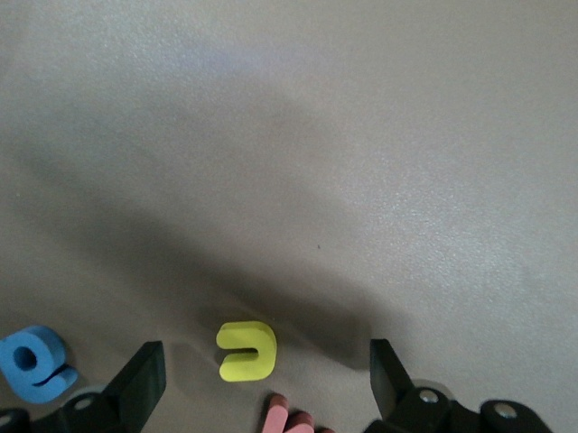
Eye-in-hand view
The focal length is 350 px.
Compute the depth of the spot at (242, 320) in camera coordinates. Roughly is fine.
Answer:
About 15 centimeters.
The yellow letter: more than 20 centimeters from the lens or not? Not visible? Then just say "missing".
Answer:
No.
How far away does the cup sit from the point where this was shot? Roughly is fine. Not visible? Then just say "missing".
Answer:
missing
